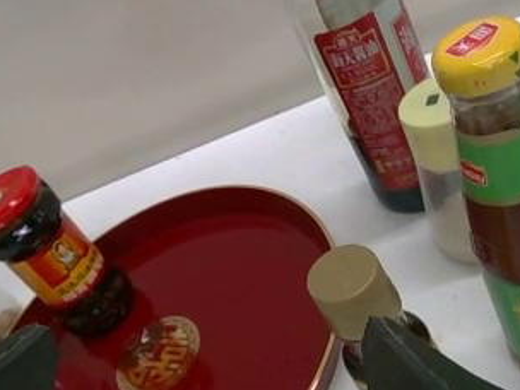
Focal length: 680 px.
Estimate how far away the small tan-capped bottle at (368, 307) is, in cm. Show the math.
True span ≈ 2.8 cm
Edge pixels: (334, 332), (395, 289)
Span in pixels = √((395 - 334)² + (332 - 289)²) = 75 px
Depth = focal length · true span / span in pixels = 680 · 2.8 / 75 = 25.4 cm
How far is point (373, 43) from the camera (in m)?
0.379
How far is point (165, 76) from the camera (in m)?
0.663
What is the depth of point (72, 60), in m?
0.653
